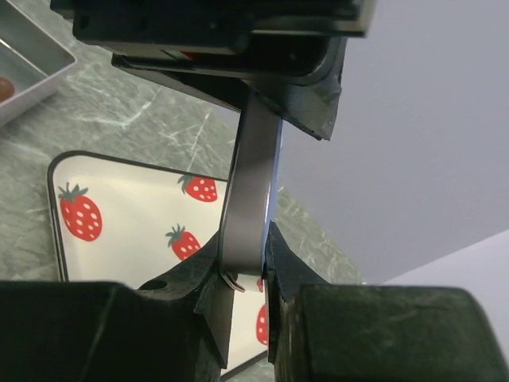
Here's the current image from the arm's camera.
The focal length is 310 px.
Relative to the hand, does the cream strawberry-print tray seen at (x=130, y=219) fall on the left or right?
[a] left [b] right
[a] left
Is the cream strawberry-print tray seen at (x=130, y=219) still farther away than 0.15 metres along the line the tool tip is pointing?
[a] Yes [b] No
[b] No
